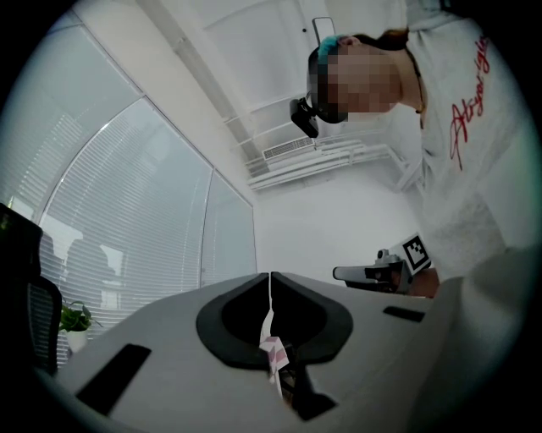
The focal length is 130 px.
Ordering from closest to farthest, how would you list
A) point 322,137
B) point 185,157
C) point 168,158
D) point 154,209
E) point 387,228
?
1. point 154,209
2. point 168,158
3. point 185,157
4. point 387,228
5. point 322,137

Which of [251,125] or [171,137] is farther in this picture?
[251,125]

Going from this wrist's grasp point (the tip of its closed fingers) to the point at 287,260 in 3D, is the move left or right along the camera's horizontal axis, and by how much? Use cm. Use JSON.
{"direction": "right", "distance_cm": 25.5}

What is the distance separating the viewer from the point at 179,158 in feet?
3.195

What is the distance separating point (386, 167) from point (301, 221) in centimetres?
229.8

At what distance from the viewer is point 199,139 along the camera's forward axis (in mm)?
1259

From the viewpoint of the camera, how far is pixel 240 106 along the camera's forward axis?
5.327 feet

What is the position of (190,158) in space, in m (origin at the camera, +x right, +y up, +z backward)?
(-0.816, 0.576, -1.116)

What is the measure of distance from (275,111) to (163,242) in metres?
2.374

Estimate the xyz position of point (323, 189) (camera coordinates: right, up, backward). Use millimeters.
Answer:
(1037, 491, -2369)

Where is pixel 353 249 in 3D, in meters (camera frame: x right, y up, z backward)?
(1.277, -0.532, -1.739)

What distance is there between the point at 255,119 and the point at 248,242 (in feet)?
6.774

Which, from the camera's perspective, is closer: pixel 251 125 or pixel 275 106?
pixel 275 106

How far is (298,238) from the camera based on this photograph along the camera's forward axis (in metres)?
2.085

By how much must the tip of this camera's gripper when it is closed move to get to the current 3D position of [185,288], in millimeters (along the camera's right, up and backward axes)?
(-634, -494, -649)

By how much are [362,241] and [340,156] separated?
58.67 inches

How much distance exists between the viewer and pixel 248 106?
1.664m

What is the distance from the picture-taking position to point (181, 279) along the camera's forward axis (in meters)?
0.757

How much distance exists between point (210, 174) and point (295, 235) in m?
1.574

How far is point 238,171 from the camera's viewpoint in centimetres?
212.5

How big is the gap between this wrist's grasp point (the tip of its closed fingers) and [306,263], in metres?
1.961

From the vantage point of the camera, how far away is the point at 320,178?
8.251ft

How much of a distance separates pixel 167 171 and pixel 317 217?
2.146 meters

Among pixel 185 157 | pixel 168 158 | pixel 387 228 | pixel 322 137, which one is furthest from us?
pixel 322 137

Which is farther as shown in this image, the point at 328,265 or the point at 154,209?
the point at 328,265

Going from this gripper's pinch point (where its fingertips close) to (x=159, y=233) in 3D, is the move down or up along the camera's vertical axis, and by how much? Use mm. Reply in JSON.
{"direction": "down", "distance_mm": 76}

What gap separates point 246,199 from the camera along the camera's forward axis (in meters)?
2.159
